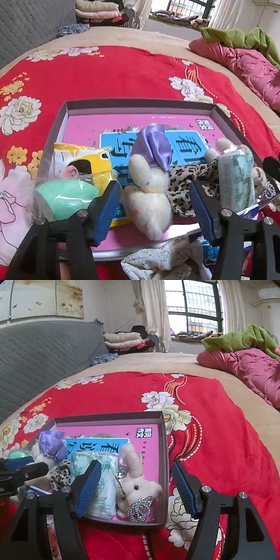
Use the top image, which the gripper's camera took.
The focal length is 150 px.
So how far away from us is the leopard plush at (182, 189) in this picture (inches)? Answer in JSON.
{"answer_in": 5.8}

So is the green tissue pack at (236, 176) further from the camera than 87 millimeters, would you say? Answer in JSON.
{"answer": true}

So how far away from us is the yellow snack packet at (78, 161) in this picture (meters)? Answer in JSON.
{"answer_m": 0.159}

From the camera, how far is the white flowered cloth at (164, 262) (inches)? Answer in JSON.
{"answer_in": 3.0}

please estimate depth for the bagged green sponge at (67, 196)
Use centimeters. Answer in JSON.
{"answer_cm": 10.3}

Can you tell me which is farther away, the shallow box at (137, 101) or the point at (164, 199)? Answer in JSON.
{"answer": "shallow box at (137, 101)"}

